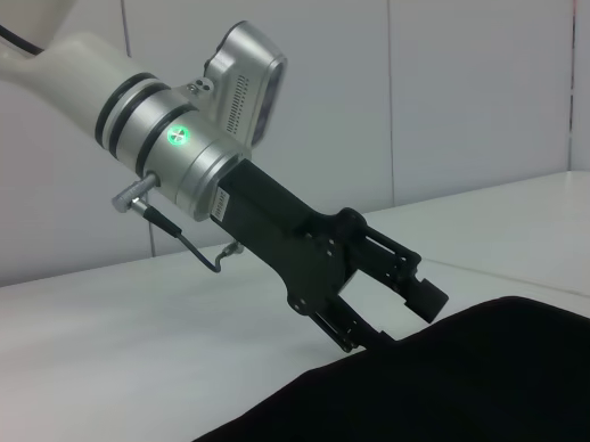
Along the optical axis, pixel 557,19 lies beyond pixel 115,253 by 36.0 cm.
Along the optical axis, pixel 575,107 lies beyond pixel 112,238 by 41.4 cm.
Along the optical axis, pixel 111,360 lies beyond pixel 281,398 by 8.9 cm.
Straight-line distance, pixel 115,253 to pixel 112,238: 1.9 cm.
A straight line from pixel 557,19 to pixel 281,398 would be 100.5 cm long.
